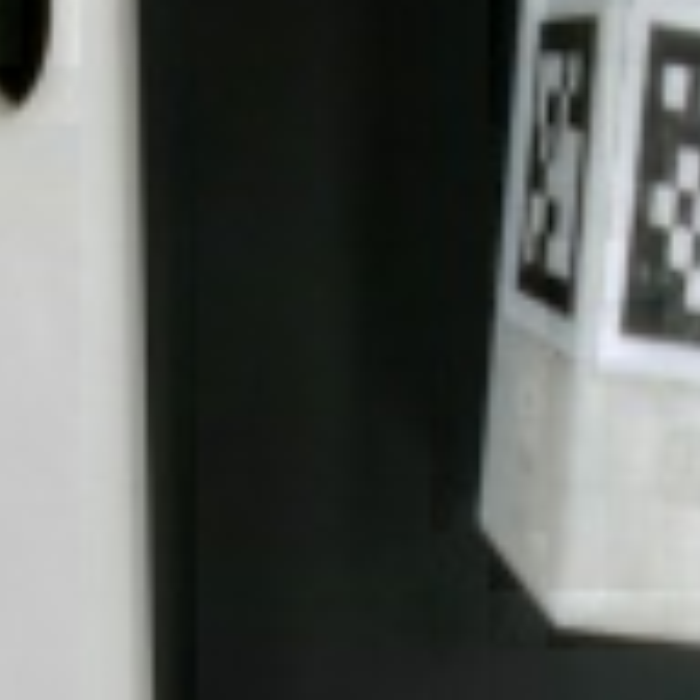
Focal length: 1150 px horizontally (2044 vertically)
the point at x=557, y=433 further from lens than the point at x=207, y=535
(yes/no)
no
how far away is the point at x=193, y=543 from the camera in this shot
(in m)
0.165
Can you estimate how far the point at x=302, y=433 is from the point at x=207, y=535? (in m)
0.016
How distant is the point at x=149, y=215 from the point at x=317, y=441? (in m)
0.030
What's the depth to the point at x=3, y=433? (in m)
0.134
